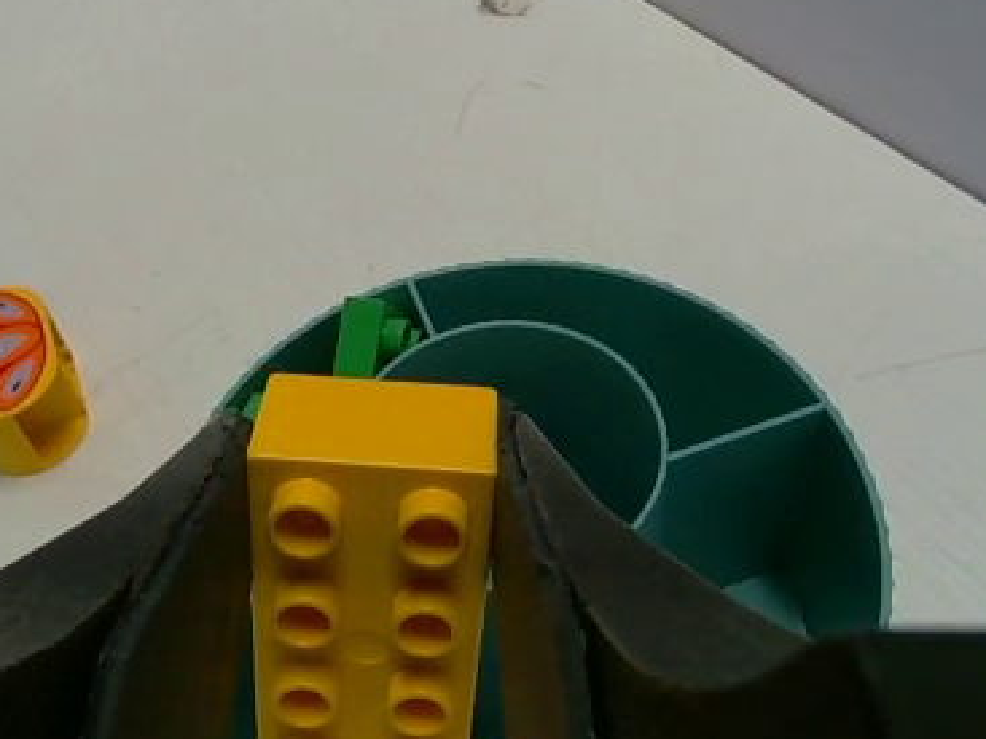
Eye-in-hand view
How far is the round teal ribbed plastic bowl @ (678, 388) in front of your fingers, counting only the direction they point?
0.073 m
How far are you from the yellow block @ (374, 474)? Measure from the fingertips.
0.018 m
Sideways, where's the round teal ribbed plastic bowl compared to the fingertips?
0.071 m to the right
